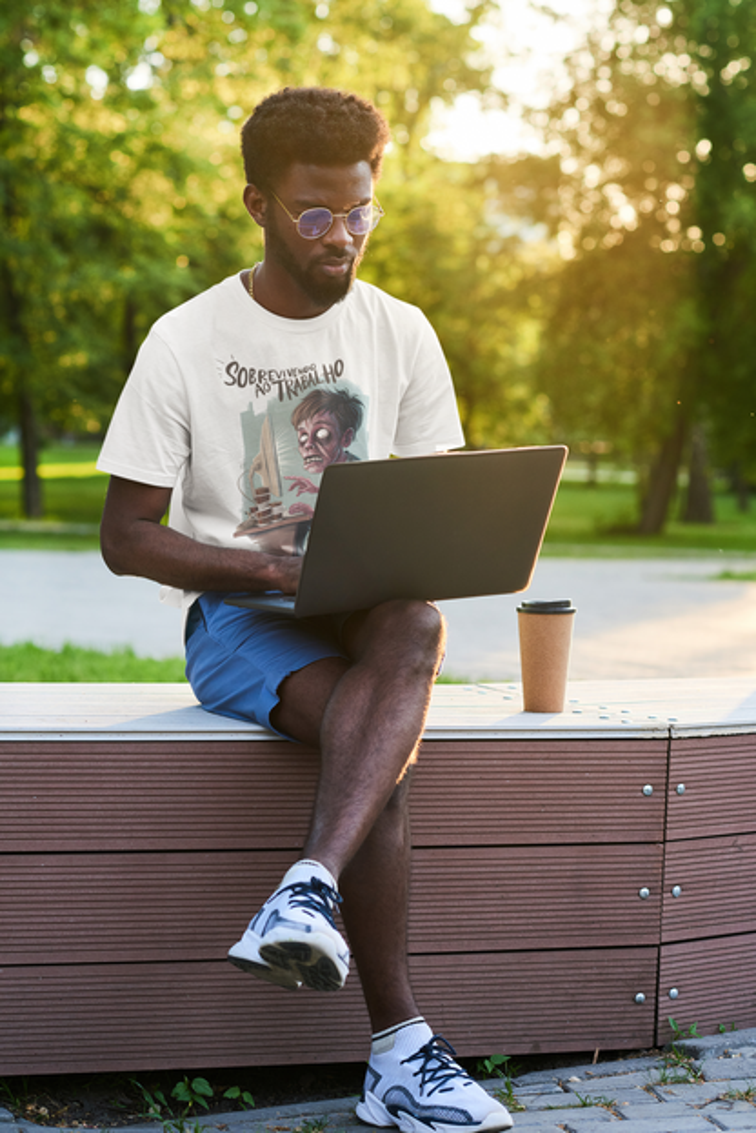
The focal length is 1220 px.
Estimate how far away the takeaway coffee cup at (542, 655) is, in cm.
278.5
